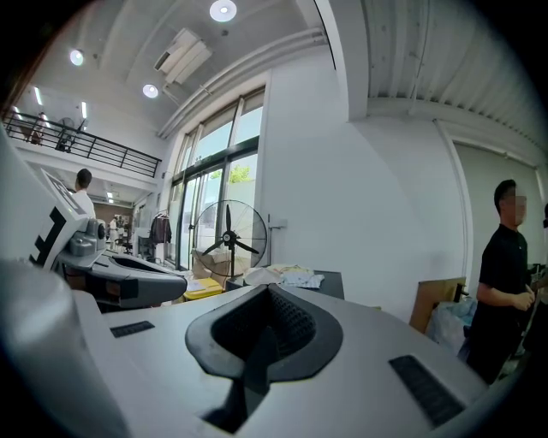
Q1. Does the point at <163, 162> fall at a range of less than 5.9 meters from the camera? Yes or no?
A1. Yes.

Q2. What distance separates the point at <237, 181> from the camera? Reply in plain English.
A2. Around 2.06 meters.

Q3. Which is further off, the point at <192, 160> or the point at <372, 141>? Reply in plain English.
A3. The more distant is the point at <192, 160>.

Q4. How far away does the point at <163, 152> sit from the point where this was shot? Reply in plain English.
A4. It's 3.54 meters away.

Q5. What depth would a depth sensor at the camera report for the point at <228, 105>? Reply in plain English.
A5. The camera is 2.64 meters from the point at <228, 105>.

Q6. What distance is the point at <282, 239> from the camera at? Reply in plain English.
A6. It's roughly 1.31 meters from the lens.

